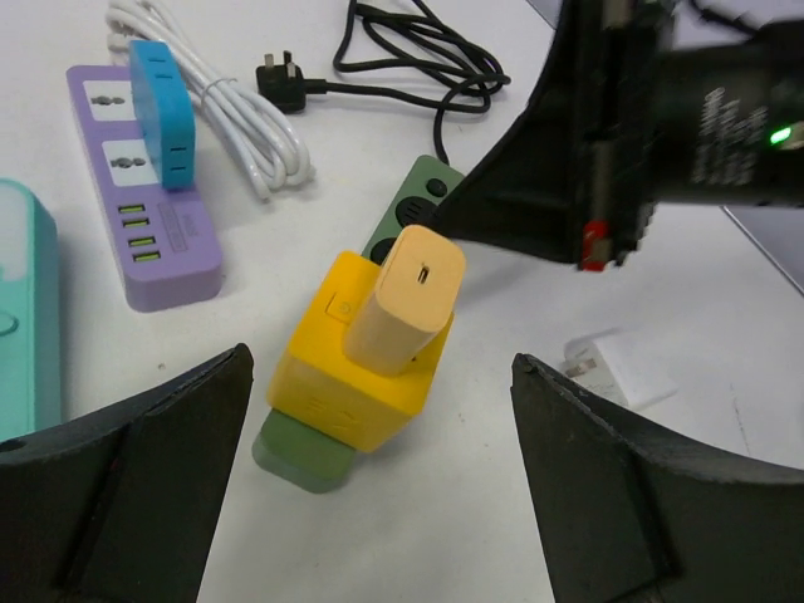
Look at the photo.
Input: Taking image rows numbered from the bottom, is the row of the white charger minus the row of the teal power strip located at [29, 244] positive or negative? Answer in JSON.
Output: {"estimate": "negative"}
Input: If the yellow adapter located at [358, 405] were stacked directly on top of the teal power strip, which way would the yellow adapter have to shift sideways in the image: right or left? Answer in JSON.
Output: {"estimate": "left"}
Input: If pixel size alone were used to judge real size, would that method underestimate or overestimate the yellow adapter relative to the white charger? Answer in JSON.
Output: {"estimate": "overestimate"}
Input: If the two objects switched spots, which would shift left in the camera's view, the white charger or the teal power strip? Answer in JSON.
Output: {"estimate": "the white charger"}
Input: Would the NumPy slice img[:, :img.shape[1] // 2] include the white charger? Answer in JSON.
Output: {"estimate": "no"}
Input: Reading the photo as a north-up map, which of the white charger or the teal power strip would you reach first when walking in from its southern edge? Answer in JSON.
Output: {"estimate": "the white charger"}
